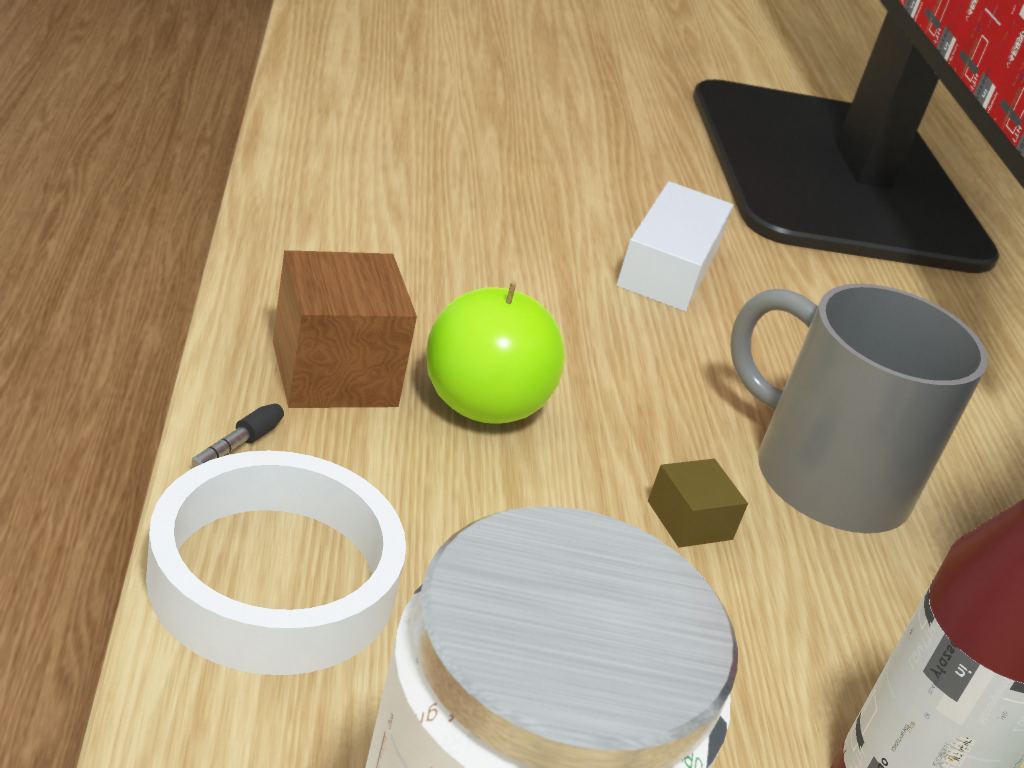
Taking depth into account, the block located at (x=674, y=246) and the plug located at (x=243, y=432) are 0.272 metres apart.
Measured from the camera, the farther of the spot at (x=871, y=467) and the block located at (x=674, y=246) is the block located at (x=674, y=246).
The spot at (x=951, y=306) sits 0.794 metres from the camera.
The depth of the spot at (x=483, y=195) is 0.783 metres.
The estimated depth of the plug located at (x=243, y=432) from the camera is 0.556 metres.
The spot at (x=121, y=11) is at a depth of 2.879 metres.
